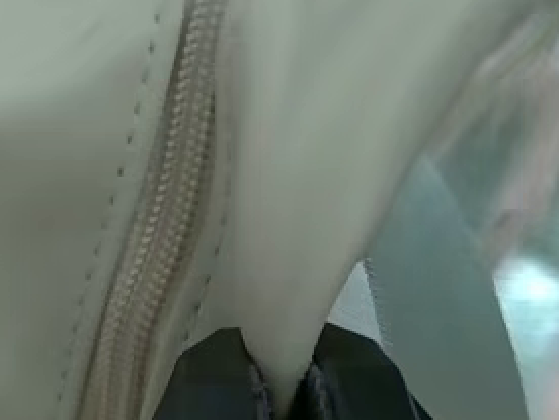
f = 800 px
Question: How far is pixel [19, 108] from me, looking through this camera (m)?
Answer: 0.11 meters.

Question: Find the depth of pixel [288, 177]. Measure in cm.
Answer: 9 centimeters.

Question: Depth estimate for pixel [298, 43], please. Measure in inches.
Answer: 4 inches.

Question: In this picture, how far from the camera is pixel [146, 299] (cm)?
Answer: 10 centimeters.

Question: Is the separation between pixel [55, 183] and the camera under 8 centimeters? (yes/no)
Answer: No.

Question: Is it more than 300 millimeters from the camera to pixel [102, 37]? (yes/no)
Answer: No.

